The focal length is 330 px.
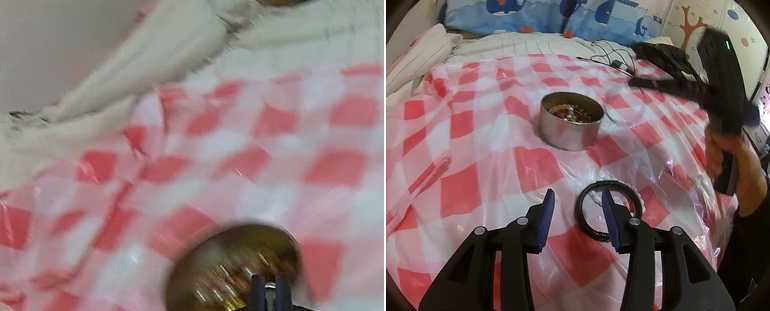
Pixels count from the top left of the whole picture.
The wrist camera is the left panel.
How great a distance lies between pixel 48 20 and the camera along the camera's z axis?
2.798ft

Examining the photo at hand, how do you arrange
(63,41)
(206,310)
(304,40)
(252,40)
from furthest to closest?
(63,41) → (252,40) → (304,40) → (206,310)

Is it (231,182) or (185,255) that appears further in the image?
(231,182)

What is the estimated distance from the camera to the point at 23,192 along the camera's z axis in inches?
17.16

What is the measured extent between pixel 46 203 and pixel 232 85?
13.42 inches

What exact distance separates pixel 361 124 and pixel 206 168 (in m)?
0.185

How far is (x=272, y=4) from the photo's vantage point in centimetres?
86.4

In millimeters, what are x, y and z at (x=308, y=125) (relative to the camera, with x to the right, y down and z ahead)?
(138, -40, 382)

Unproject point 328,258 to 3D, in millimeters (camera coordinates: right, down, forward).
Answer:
(100, 76, 222)

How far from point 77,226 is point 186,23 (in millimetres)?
559

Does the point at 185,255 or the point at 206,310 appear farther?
the point at 185,255

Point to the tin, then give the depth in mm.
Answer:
(215,275), 235 mm

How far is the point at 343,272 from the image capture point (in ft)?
0.666

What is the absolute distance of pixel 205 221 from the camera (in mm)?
292

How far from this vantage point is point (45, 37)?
0.843 m

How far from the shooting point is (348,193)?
25.5 cm

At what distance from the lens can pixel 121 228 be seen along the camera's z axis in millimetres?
333

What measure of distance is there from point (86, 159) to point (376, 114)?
0.403 meters
